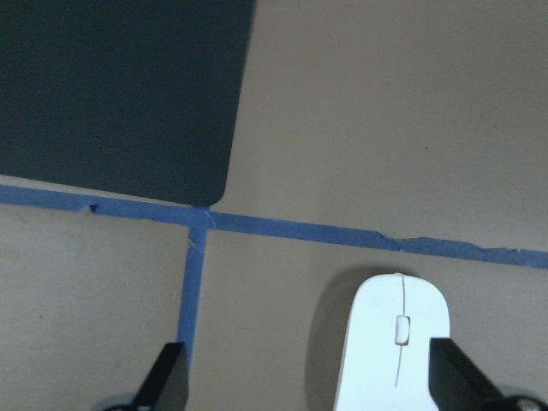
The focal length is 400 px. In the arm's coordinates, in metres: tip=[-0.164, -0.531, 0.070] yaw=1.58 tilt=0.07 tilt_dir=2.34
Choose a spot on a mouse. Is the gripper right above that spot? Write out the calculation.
Mouse: pixel (398, 312)
Spot straight below the gripper: (290, 298)
Error right in the picture ≈ 0.056 m
Error up in the picture ≈ -0.004 m
Picture right, in the arm's axes = (cos(yaw), sin(yaw)) = (cos(1.58), sin(1.58)) = (-0.009, 1.000)
Picture up, in the arm's axes = (-sin(yaw), cos(yaw)) = (-1.000, -0.009)
Move = error right · picture right + error up · picture up = 0.056 · (-0.009, 1.000) + (-0.004) · (-1.000, -0.009) = (0.003, 0.056) m
Goal = tip + move = (-0.164, -0.531) + (0.003, 0.056) = (-0.161, -0.475) m
Length of the move = √(0.003² + 0.056²) = 0.056 m
Lined up (within 0.02 m)? 0.056 ≥ 0.02, so no
